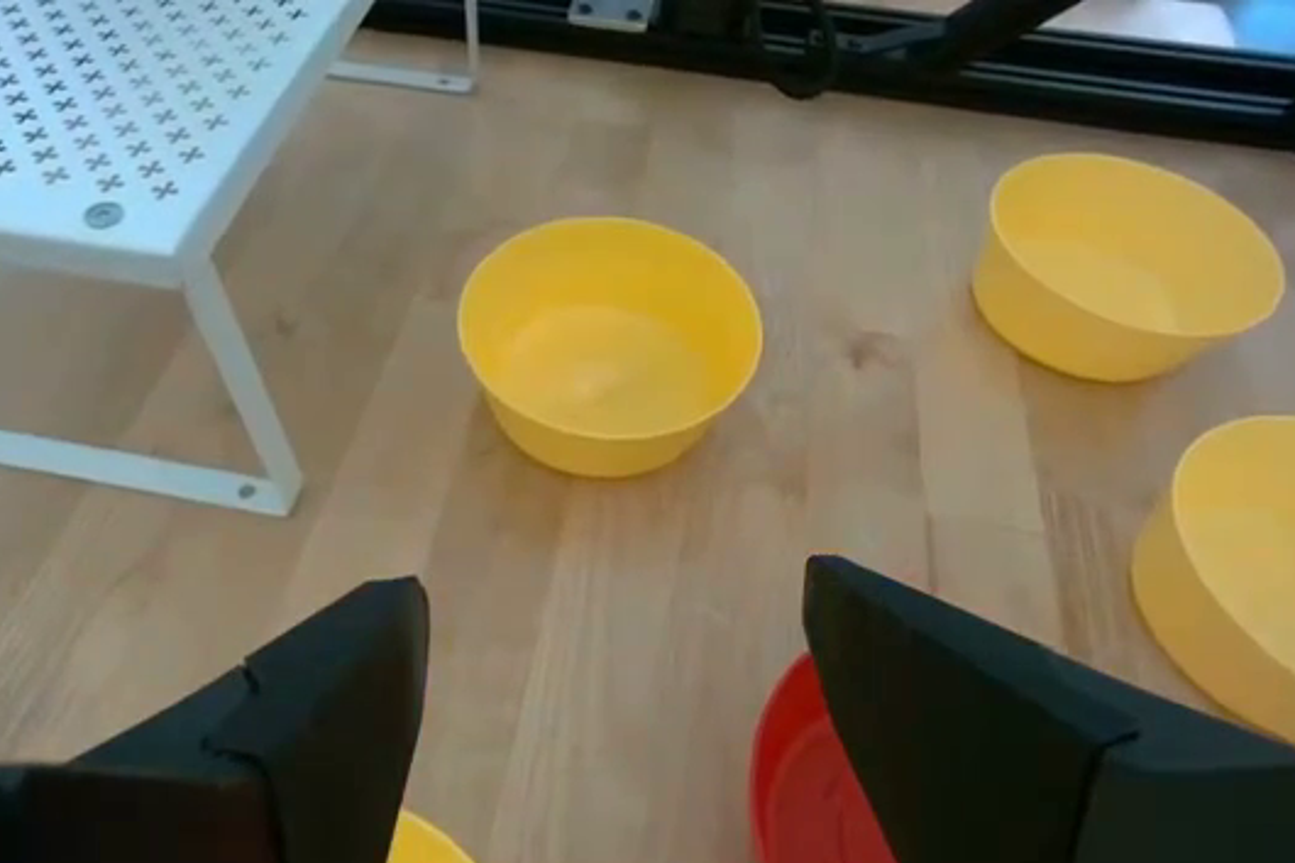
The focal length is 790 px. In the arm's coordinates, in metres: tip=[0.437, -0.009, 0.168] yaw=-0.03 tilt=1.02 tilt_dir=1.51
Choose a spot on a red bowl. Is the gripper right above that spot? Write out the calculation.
Red bowl: pixel (805, 788)
Where the gripper would land: (543, 850)
Gap right in the picture ≈ 0.084 m
Gap up in the picture ≈ 0.017 m
Picture right, in the arm's axes = (cos(yaw), sin(yaw)) = (cos(-0.03), sin(-0.03)) = (1.000, -0.030)
Picture up, in the arm's axes = (-sin(yaw), cos(yaw)) = (0.030, 1.000)
Move = gap right · picture right + gap up · picture up = 0.084 · (1.000, -0.030) + 0.017 · (0.030, 1.000) = (0.085, 0.014) m
Goal = tip + move = (0.437, -0.009) + (0.085, 0.014) = (0.522, 0.005) m
Distance to move = √(0.085² + 0.014²) = 0.086 m
Lined up (within 0.02 m)? 0.086 ≥ 0.02, so no
